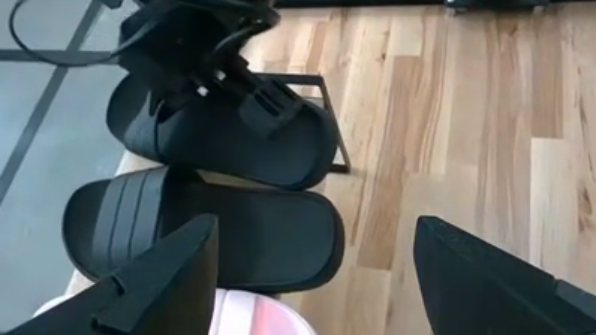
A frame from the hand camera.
### Which one is less deep in the scene, the spot at (313, 32) or the spot at (339, 317)?
1: the spot at (339, 317)
2: the spot at (313, 32)
1

### Which one is less deep in the scene, the spot at (198, 56) or the spot at (396, 2)?
1: the spot at (198, 56)
2: the spot at (396, 2)
1

### Which one is less deep in the scene, the spot at (17, 57) or the spot at (273, 162)?
1: the spot at (273, 162)
2: the spot at (17, 57)
1

### Quick sanity check: the spot at (95, 93) more than 100 cm out from the camera?
1: No
2: Yes
2

### I'm wondering how far the spot at (95, 93) is from the spot at (396, 2).
1: 399 cm
2: 257 cm
3: 166 cm
4: 619 cm
3

